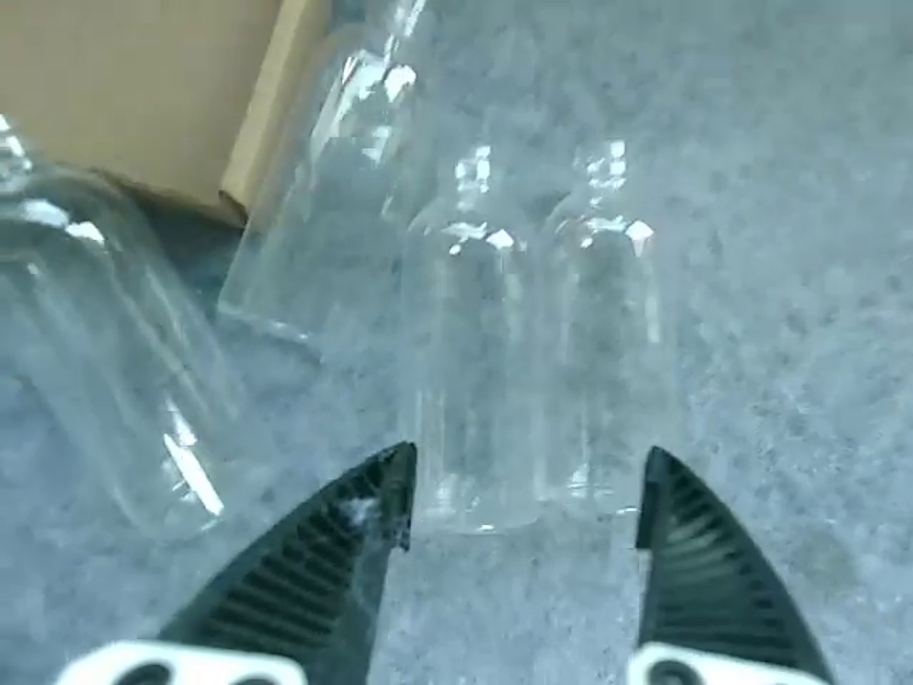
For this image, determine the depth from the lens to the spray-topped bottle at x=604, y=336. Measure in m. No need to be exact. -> approx. 0.22m
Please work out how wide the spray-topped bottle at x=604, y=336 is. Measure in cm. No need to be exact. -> approx. 4cm
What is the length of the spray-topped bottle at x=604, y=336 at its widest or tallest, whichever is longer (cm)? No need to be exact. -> approx. 13cm
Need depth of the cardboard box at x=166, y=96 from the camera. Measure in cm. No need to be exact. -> approx. 20cm
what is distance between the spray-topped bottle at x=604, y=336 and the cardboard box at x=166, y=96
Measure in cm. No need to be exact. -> approx. 16cm
